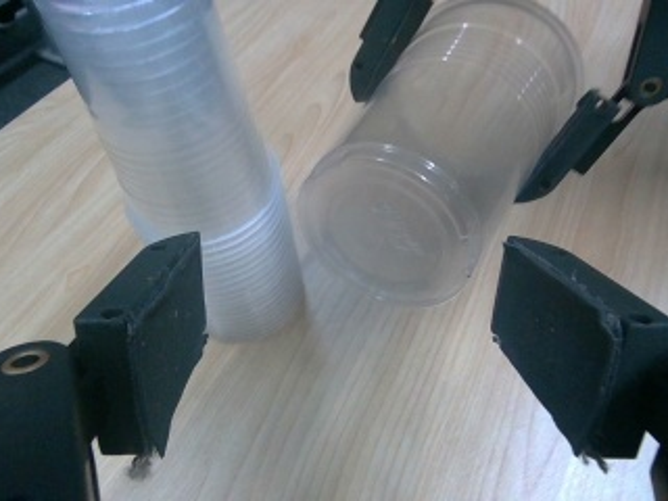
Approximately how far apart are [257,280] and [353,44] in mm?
306

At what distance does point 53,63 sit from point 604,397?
6.435 ft

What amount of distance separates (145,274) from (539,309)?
0.074 m

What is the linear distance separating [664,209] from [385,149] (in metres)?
0.262

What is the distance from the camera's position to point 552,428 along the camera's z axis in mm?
216

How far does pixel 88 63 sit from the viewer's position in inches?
5.13

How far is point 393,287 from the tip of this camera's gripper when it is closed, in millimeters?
22

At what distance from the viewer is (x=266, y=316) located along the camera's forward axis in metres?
0.237

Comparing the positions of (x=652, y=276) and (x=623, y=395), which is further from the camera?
(x=652, y=276)

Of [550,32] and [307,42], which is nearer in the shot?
[550,32]

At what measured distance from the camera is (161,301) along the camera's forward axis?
77mm

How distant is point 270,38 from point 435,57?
35.8 cm

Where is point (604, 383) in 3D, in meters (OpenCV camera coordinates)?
(0.041, 0.020, 0.072)

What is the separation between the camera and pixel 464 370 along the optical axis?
0.235m

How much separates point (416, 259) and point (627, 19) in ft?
1.414

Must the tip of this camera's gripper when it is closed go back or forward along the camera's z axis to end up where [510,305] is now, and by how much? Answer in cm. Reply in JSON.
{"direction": "back", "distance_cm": 1.7}

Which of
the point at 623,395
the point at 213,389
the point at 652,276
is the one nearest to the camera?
the point at 623,395

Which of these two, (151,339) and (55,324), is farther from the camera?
(55,324)

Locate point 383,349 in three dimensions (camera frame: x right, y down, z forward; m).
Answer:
(0.026, 0.053, 0.245)

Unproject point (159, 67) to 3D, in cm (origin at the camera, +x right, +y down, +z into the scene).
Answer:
(-5.2, -5.5, 13.3)

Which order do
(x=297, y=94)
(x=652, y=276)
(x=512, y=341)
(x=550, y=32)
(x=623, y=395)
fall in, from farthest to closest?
(x=297, y=94) → (x=652, y=276) → (x=550, y=32) → (x=512, y=341) → (x=623, y=395)

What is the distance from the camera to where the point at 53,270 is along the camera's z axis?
0.290 meters

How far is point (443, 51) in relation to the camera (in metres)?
0.140

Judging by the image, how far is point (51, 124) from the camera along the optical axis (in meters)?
0.389

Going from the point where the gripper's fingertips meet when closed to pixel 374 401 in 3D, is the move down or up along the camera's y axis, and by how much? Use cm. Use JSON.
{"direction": "down", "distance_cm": 6.8}

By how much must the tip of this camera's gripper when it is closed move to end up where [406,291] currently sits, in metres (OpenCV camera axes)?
(0.017, 0.004, 0.016)

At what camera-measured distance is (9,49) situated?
166.4 centimetres
